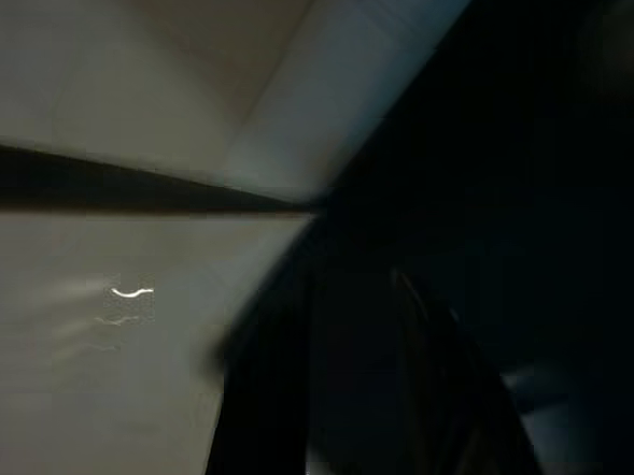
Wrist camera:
Operator: What's the straight distance from the spot at pixel (418,315) over to the spot at pixel (436,465) in centimetres?
Robot: 2.8 cm.
Operator: What's the straight distance from the spot at pixel (221,100) over to the spot at pixel (259,47) in centimetres?
Robot: 12.5 cm.
Operator: What's the straight distance from the spot at pixel (422,307) over to the spot at pixel (333,20) in centimetres?
Robot: 83.8 cm.
Operator: Estimate the distance between the camera and the spot at pixel (422,307). Use centimetres.
Robot: 9.2 cm.
Operator: Figure out whether the spot at pixel (436,465) or the spot at pixel (221,100) is nearer the camera.
Robot: The spot at pixel (436,465).
Operator: Going by depth from the camera, is the spot at pixel (418,315) the nearer one relative to the spot at pixel (259,47)? Reply YES or NO.
Robot: YES.
Operator: Please tell me the depth of the spot at pixel (333,20) as seen from the camera. Use centimetres.
Robot: 81.7 cm.
